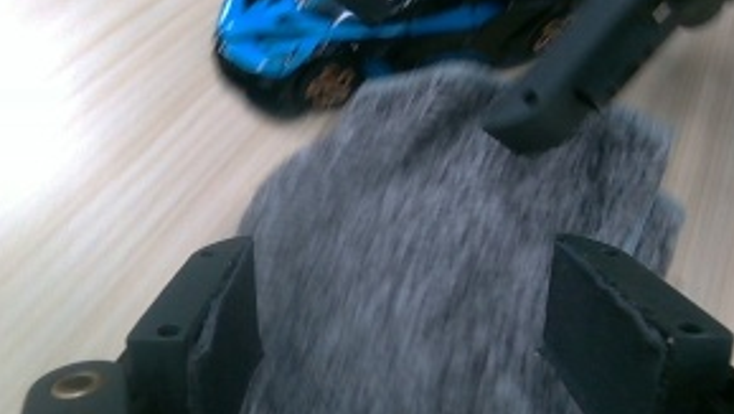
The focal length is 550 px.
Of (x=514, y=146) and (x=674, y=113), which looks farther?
(x=674, y=113)

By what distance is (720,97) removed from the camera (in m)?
0.21

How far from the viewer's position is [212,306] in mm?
74

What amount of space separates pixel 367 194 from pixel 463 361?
0.06 meters

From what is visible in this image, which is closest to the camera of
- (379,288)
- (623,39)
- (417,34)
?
(623,39)

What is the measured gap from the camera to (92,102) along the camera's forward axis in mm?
195

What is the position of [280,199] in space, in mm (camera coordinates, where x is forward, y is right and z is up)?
(166, -26, 2)

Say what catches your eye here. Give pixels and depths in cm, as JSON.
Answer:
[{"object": "blue toy car", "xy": [321, 13], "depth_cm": 19.3}, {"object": "cloth", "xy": [422, 356], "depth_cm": 12.1}]

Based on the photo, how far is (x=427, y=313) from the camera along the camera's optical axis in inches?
5.19

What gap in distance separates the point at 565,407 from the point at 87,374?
0.09m

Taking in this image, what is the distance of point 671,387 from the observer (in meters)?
0.06

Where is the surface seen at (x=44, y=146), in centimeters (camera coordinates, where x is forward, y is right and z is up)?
(18.2, -10.8, 2.0)

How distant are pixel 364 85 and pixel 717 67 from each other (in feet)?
0.48

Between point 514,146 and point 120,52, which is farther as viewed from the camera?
point 120,52

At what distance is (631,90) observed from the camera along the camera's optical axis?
8.43 inches

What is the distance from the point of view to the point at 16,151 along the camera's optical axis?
18.0cm

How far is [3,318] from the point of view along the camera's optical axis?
0.14 meters

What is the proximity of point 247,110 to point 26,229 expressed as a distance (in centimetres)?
8.1
